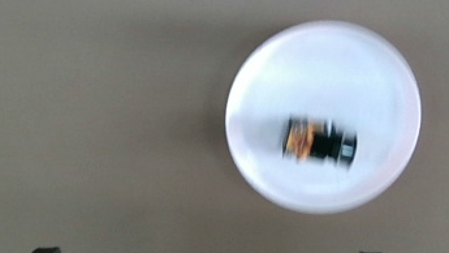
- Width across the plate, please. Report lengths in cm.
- About 18.5 cm.
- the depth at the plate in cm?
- About 48.7 cm.
